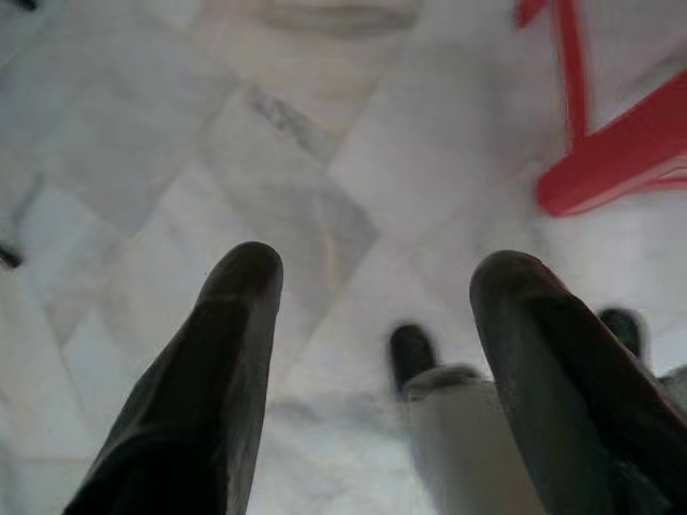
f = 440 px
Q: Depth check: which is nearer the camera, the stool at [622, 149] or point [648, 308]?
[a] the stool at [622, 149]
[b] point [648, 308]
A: [a]
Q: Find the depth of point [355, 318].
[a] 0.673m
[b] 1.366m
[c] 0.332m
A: [a]
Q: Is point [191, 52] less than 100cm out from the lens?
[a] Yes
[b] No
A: [a]
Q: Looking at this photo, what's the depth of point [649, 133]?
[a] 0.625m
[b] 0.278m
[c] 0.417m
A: [c]
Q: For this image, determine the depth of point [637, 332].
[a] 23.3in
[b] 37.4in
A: [a]
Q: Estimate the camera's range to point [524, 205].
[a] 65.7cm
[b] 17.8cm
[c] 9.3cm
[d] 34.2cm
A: [a]
